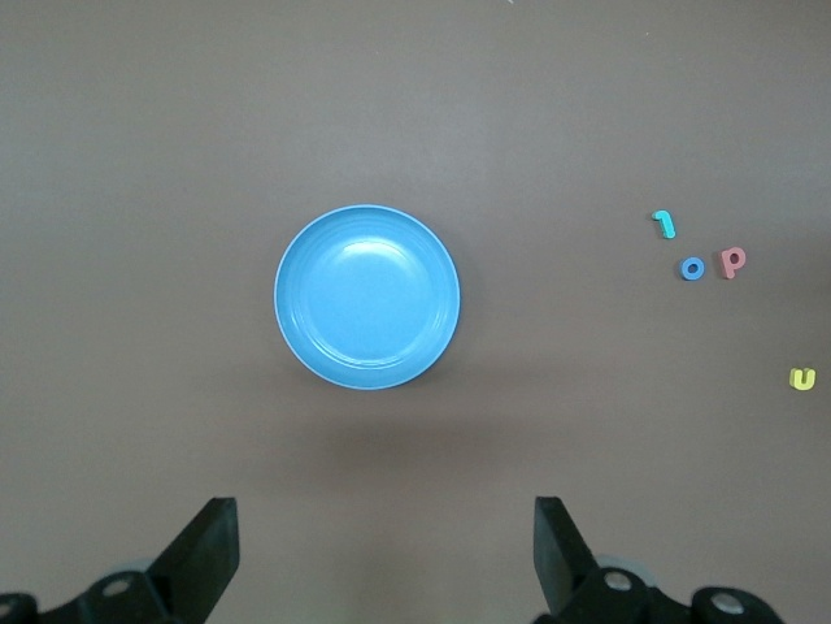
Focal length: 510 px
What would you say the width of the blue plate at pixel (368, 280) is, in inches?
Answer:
8 in
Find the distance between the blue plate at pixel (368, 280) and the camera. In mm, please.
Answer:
551 mm
